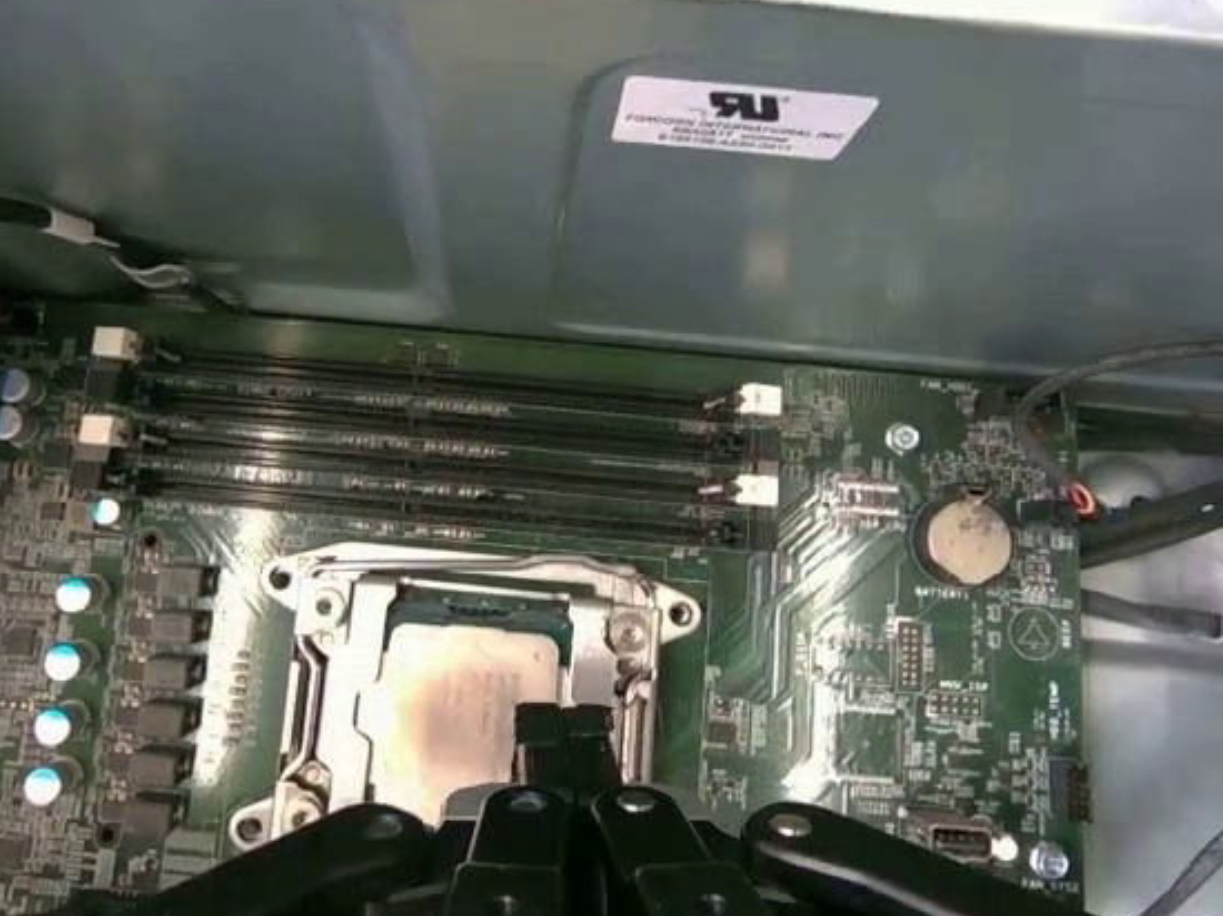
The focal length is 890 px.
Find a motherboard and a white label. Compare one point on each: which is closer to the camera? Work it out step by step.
Motherboard: pixel (846, 641), depth ≈ 20.6 cm
White label: pixel (746, 116), depth ≈ 10.9 cm
Depths: 10.9 < 20.6
Closer: white label
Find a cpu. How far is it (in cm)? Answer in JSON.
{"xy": [448, 699], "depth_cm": 19.5}
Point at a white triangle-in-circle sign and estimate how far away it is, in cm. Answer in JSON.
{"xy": [1035, 628], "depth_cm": 20.8}
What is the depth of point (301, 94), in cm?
11.5
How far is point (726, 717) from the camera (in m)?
0.203
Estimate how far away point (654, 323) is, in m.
0.205
